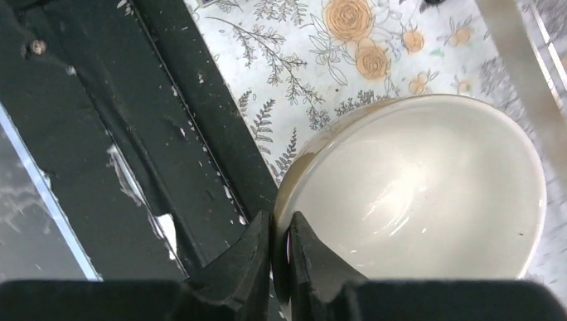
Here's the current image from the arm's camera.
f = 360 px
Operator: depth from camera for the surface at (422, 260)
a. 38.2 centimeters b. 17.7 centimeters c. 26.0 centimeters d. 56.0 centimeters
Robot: b
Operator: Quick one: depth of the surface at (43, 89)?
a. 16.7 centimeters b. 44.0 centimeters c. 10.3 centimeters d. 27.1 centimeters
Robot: d
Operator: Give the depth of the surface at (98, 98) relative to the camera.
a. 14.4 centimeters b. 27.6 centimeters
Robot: b
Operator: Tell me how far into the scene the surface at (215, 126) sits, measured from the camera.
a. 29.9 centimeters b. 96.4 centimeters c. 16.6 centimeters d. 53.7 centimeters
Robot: a
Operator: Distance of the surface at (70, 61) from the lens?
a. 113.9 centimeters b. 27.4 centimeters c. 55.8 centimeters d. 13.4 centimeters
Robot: b
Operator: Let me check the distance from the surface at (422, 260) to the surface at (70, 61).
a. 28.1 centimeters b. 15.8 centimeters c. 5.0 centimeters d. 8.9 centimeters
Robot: a
